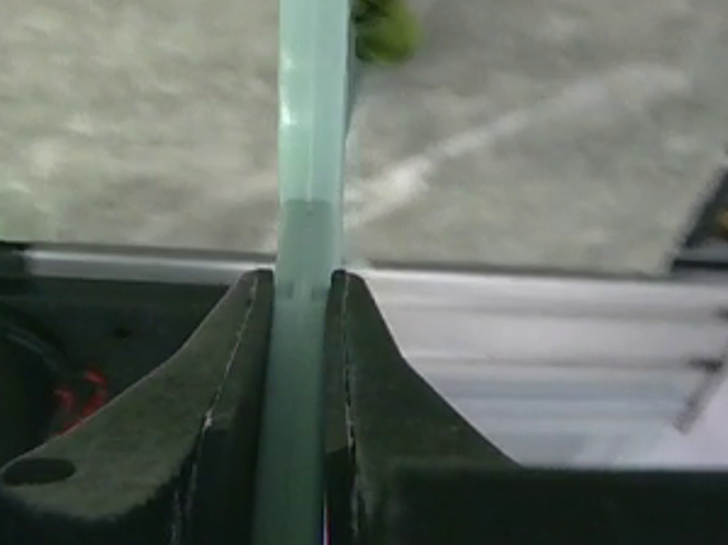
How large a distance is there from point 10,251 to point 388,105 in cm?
12.8

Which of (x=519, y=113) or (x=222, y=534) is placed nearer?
(x=222, y=534)

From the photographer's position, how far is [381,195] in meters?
0.310

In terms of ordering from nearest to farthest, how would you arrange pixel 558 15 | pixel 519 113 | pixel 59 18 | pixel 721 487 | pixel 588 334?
1. pixel 721 487
2. pixel 59 18
3. pixel 558 15
4. pixel 519 113
5. pixel 588 334

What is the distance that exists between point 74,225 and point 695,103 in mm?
200

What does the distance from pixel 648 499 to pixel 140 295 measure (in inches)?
11.67

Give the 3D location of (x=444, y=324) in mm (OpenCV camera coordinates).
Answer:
(29, 19, 357)

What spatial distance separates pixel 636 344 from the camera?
0.387 meters

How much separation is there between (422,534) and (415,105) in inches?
10.25

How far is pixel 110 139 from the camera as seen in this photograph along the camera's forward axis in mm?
275

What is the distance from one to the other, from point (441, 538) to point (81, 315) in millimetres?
297

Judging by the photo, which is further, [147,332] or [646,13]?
[147,332]

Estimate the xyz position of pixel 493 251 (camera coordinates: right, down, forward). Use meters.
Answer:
(0.045, -0.008, 0.337)

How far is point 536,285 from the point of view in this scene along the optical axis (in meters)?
0.353

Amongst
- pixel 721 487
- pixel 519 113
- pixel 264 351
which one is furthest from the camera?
pixel 519 113

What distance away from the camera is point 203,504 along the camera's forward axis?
0.219 ft

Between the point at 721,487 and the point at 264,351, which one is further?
the point at 264,351

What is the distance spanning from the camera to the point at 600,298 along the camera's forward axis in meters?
0.363

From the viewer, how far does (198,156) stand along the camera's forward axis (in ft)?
0.936

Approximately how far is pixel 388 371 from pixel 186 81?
0.602ft

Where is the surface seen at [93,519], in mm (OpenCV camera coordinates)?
(-12, 10, 42)

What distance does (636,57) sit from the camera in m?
0.286

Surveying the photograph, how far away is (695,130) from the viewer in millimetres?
312
